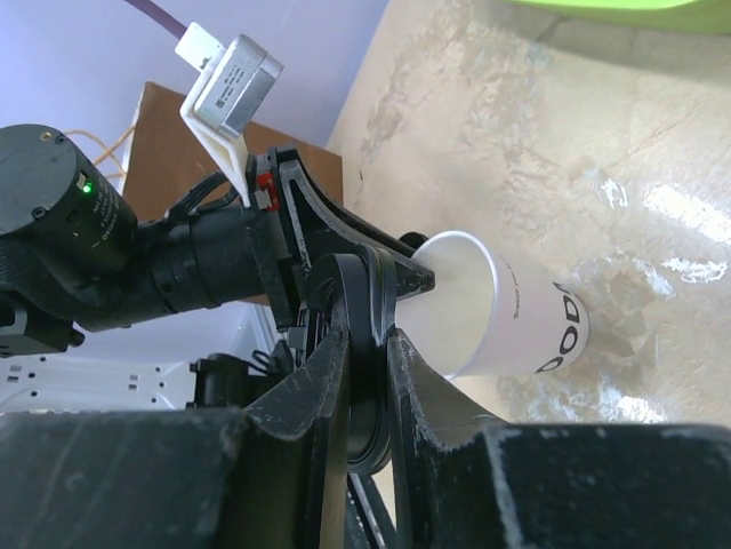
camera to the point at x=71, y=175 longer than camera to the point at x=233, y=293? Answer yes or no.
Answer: No.
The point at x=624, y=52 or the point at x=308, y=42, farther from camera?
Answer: The point at x=308, y=42.
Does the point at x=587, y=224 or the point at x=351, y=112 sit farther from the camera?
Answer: The point at x=351, y=112.
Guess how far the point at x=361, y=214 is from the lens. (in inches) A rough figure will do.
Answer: 23 in.
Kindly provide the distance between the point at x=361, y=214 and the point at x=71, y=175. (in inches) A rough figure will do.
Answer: 16 in.
